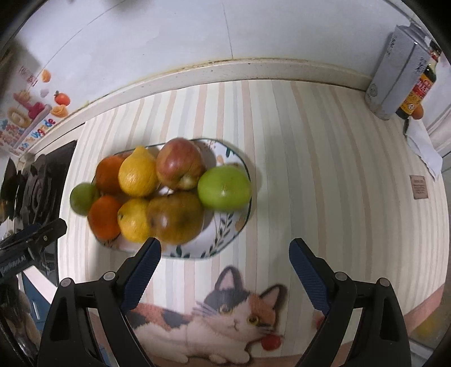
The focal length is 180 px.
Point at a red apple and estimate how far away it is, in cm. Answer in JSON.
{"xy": [180, 163], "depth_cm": 18.9}
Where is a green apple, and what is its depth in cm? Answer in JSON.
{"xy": [224, 189], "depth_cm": 17.6}
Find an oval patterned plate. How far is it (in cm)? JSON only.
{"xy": [221, 227], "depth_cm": 21.6}
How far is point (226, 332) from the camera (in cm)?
18.6
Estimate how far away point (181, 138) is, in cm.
20.1
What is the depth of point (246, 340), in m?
0.178
